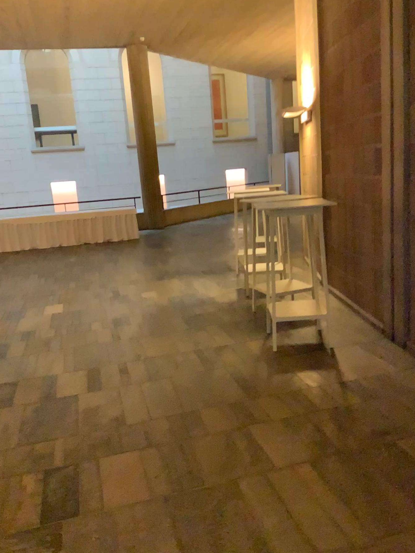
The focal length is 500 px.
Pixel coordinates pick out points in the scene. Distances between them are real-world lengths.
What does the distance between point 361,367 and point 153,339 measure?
1.89 m

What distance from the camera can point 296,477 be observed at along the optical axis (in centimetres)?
241

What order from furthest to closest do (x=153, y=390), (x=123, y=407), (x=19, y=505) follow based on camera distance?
(x=153, y=390) → (x=123, y=407) → (x=19, y=505)

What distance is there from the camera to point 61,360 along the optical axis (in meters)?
4.19

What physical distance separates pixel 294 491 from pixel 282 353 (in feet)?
5.68

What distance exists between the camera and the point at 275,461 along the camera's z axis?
2.56 metres

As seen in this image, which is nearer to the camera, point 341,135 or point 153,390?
point 153,390

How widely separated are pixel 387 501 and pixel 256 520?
0.59 m

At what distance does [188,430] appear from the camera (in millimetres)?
2927

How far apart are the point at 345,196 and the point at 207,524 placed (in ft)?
11.6

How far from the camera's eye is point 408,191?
3607mm

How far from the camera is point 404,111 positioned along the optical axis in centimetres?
356

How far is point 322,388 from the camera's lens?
331 centimetres

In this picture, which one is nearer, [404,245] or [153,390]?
[153,390]

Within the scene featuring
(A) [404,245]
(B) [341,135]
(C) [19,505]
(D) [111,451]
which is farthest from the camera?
(B) [341,135]

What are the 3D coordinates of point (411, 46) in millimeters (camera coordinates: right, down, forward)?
(1395, -1575, 3358)

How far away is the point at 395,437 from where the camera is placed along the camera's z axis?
8.76ft

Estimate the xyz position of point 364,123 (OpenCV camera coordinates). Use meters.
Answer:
(1.36, -1.32, 4.27)

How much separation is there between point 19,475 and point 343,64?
4322mm

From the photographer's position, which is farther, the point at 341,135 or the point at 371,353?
the point at 341,135

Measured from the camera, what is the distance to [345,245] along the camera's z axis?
4956 millimetres

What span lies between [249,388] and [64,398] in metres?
1.28

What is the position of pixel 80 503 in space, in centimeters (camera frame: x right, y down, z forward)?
(-59, 106, 236)
